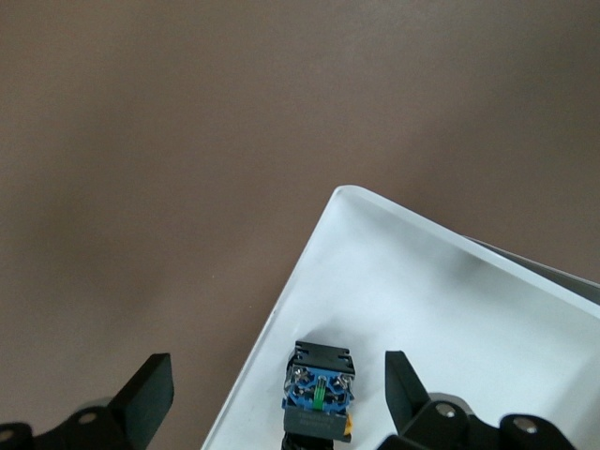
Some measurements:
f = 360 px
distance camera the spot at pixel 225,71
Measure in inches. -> Its depth is about 15.4 inches.
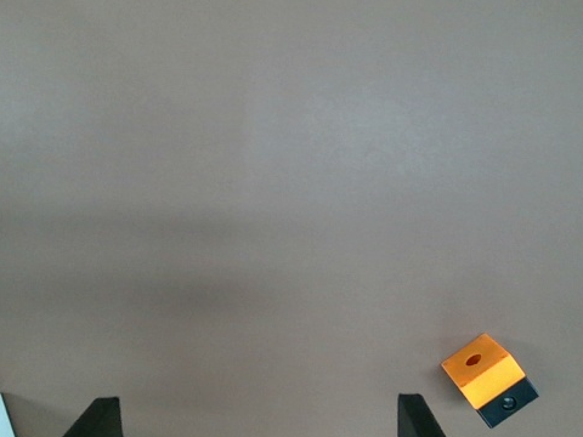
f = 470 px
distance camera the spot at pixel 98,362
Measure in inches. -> Its depth is about 24.1 inches.
